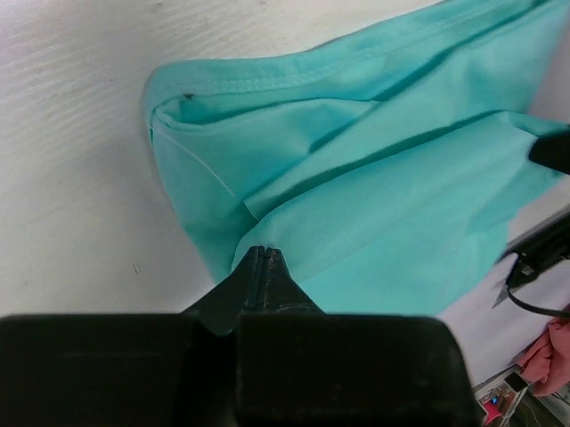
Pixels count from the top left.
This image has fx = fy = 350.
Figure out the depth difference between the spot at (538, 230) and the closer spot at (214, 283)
16.6 cm
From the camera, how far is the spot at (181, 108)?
14.4 cm
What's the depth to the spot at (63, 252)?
15.8 cm
